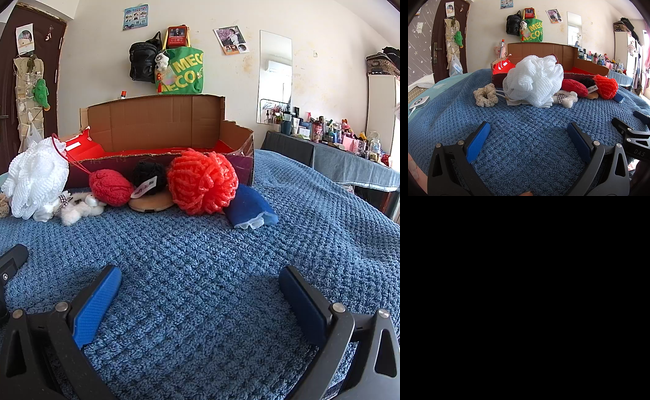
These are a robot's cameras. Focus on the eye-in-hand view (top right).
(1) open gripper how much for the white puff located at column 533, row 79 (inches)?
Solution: Approximately 3.9 in.
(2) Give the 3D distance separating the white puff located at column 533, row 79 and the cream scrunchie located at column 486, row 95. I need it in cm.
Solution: approx 9.4 cm
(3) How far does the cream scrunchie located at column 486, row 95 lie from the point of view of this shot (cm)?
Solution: I'd say 16.0 cm.
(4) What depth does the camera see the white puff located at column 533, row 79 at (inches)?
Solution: Maybe 5.0 in.
